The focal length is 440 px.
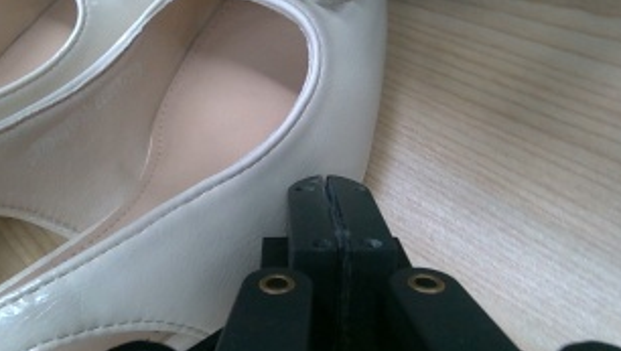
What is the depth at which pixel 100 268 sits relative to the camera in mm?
77

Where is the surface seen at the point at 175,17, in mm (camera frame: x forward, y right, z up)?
(132, -41, 47)

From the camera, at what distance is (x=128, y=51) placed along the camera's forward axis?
0.12 meters

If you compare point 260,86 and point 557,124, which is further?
point 260,86

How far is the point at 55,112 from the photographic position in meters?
0.10

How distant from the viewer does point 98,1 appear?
0.416 ft

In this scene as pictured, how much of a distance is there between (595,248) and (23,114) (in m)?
0.14

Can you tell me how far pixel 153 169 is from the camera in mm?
145

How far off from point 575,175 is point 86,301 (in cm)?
11.8

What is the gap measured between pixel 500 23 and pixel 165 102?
112 millimetres

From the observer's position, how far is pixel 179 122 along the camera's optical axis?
0.15 metres

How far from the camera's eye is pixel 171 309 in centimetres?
8.5

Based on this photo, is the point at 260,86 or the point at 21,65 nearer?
the point at 260,86

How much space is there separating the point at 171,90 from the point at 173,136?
19 millimetres

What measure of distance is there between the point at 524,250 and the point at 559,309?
0.61 inches

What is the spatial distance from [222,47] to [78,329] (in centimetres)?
10.9

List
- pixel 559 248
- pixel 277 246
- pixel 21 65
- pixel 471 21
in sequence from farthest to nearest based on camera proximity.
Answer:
pixel 21 65 → pixel 471 21 → pixel 559 248 → pixel 277 246

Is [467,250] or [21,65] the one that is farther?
[21,65]

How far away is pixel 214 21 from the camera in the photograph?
0.16 meters

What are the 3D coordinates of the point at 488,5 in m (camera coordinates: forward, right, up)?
(0.141, 0.055, 0.053)

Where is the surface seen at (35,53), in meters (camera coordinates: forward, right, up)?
(0.171, -0.109, 0.048)

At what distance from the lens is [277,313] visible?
6.3 cm

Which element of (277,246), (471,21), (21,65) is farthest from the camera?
(21,65)
